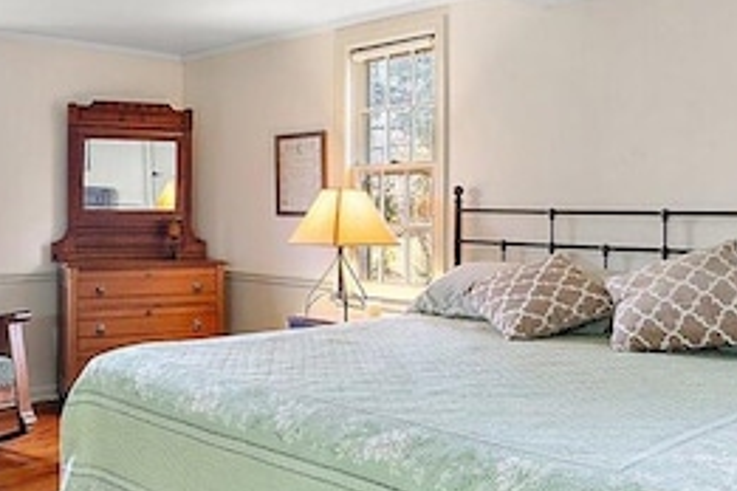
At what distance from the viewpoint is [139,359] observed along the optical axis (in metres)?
2.68

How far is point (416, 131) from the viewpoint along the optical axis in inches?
177

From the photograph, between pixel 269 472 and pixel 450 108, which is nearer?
pixel 269 472

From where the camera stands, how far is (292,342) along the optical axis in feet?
10.0

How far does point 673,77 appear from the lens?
3610mm

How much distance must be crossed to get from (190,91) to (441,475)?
441 cm

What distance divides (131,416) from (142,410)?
58 mm

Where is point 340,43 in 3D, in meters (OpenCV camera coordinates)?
(-0.18, -1.11, 4.75)

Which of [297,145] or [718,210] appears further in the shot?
[297,145]

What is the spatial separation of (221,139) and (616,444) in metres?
4.02

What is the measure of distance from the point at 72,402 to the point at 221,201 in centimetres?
290

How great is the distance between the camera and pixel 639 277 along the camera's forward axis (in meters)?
3.27

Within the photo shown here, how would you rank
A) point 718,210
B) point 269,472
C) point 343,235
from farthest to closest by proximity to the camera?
1. point 343,235
2. point 718,210
3. point 269,472

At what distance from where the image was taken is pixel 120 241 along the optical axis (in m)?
5.33

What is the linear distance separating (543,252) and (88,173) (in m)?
2.82

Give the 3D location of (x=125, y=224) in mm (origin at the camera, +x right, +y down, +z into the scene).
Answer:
(-1565, -137, 5359)

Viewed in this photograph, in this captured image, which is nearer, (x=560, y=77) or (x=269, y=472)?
(x=269, y=472)

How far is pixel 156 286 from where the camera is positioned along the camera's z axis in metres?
5.06

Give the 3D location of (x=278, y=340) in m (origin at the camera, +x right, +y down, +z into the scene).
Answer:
(-0.34, 0.34, 3.12)

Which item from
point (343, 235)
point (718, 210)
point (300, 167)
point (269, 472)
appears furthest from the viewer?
point (300, 167)

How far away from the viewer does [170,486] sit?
7.72 feet

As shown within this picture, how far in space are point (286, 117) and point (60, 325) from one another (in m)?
1.90

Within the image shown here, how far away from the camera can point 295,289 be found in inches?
199
